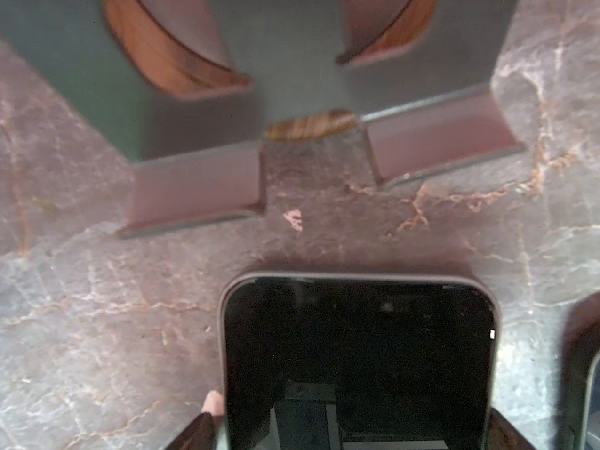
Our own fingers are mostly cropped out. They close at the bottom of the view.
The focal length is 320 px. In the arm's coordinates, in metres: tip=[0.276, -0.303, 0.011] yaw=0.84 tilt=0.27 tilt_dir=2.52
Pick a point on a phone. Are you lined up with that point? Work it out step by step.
Phone: pixel (360, 357)
Going straight down, the gripper lands at: (343, 430)
Error right in the picture ≈ 0.005 m
Error up in the picture ≈ 0.023 m
Picture right, in the arm's axes = (cos(yaw), sin(yaw)) = (cos(0.84), sin(0.84)) = (0.667, 0.745)
Picture up, in the arm's axes = (-sin(yaw), cos(yaw)) = (-0.745, 0.667)
Move = error right * picture right + error up * picture up = 0.005 * (0.667, 0.745) + 0.023 * (-0.745, 0.667) = (-0.014, 0.019) m
Goal = tip + move = (0.276, -0.303) + (-0.014, 0.019) = (0.262, -0.284) m
Distance to move = sqrt((-0.014)^2 + 0.019^2) = 0.024 m
Lined up (within 0.02 m)? 0.024 >= 0.02, so no
